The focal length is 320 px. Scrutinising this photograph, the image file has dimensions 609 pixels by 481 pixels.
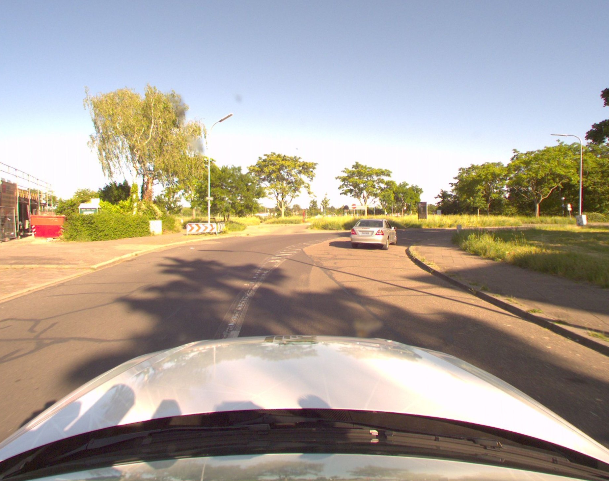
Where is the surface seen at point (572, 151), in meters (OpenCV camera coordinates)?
(37.92, -12.66, 46.89)

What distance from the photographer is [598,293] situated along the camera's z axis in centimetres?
626

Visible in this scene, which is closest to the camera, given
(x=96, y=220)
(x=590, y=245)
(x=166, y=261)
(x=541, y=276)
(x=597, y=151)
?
(x=541, y=276)

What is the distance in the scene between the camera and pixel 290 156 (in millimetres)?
53549

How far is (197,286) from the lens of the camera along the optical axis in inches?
274

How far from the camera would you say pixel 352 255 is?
12696mm

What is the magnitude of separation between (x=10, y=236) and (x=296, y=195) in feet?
129

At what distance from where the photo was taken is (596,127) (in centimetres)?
1859

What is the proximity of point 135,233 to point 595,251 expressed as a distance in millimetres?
23057

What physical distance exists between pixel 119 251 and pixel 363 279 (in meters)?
11.0

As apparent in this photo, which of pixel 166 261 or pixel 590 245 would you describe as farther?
pixel 590 245

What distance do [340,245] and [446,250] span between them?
15.9 feet

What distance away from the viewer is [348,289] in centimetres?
683

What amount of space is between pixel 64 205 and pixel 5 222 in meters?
15.5

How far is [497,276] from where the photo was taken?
807 centimetres

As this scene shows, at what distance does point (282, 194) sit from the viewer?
5425 cm

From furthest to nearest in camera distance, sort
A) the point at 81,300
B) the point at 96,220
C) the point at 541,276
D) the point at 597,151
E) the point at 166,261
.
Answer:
1. the point at 597,151
2. the point at 96,220
3. the point at 166,261
4. the point at 541,276
5. the point at 81,300

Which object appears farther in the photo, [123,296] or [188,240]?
[188,240]

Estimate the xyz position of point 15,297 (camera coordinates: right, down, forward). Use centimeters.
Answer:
(-595, 116, 633)

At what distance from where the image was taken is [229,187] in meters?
30.7

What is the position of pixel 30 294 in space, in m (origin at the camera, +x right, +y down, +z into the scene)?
(-5.73, 1.12, 6.46)

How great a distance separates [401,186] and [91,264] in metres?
65.7

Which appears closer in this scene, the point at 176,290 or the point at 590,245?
the point at 176,290
